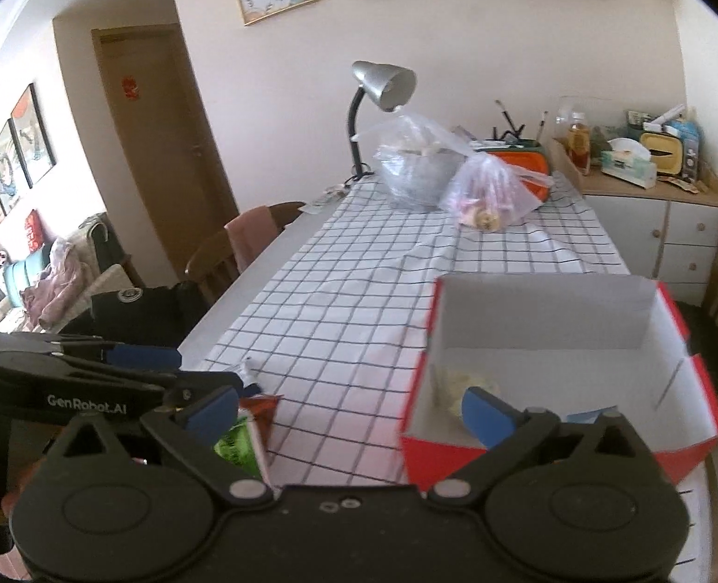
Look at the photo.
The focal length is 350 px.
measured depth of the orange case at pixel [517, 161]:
66.0 cm
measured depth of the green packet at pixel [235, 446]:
30.1 cm
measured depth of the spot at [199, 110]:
232.2 cm
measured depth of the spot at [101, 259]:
164.6 cm
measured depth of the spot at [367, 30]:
90.8 cm
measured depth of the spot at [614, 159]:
73.6 cm
